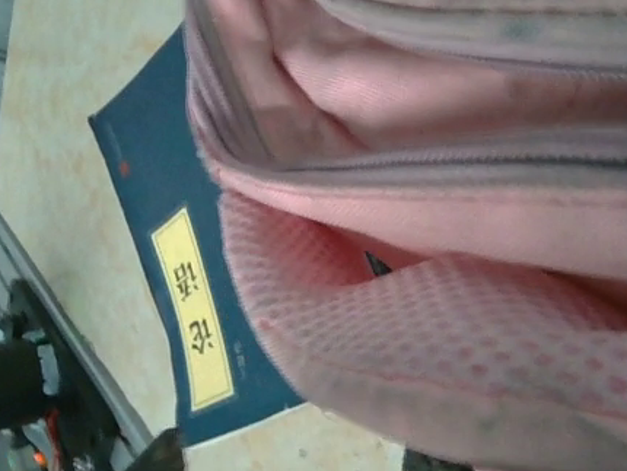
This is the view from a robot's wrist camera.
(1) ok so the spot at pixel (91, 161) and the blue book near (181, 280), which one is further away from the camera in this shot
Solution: spot at pixel (91, 161)
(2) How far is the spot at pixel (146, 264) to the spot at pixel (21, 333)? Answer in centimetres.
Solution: 19.8
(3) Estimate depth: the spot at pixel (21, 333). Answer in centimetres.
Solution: 44.2
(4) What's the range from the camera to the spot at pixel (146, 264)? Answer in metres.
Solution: 0.315
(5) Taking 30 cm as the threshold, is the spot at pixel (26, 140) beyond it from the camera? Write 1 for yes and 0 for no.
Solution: 1
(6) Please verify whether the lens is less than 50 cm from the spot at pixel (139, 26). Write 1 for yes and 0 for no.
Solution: 1
